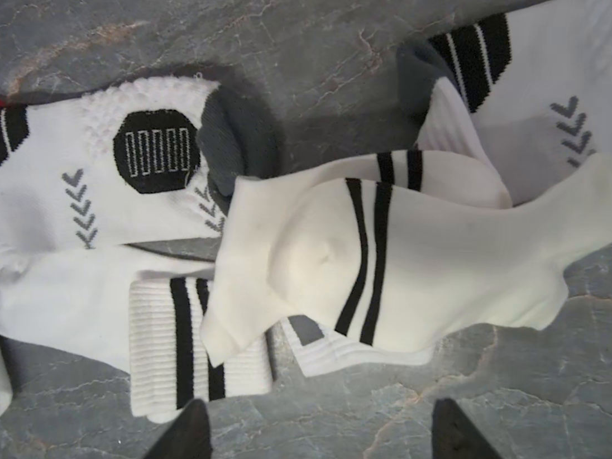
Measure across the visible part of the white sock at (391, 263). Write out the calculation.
True span ≈ 15.5 cm
Edge pixels: (264, 276), (609, 242)
Apparent span = √((609 − 264)² + (276 − 242)²) = 347 px
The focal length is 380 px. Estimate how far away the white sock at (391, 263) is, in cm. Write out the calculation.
Distance from the camera = focal length × true span / apparent span = 380 × 15.5 / 347 = 17.0 cm
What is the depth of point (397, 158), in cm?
15.9
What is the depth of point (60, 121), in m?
0.221
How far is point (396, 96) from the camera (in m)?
0.208
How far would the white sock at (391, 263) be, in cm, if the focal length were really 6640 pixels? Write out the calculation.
Distance from the camera = focal length × true span / apparent span = 6640 × 15.5 / 347 = 296.6 cm
